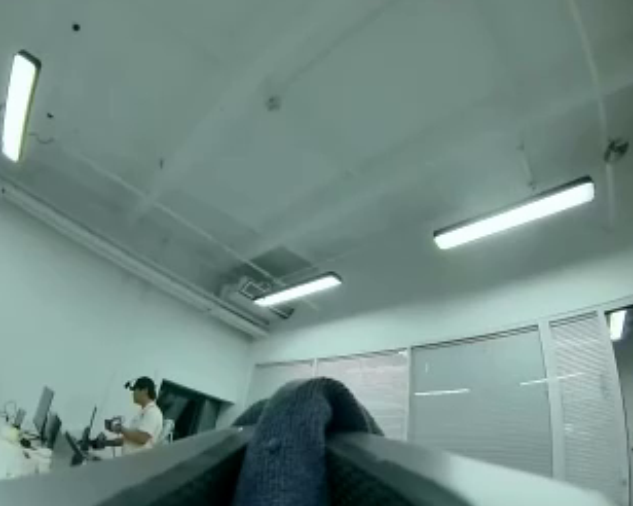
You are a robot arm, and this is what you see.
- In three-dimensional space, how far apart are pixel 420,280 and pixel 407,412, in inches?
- Looks like 51.9 in.
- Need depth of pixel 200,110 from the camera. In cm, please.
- About 235.4 cm from the camera.
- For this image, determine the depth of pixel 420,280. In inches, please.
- I'd say 124.6 in.
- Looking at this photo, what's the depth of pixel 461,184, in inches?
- About 112.0 in.
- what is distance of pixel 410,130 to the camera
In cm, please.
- 250.3 cm.
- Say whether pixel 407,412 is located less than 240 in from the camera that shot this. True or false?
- true
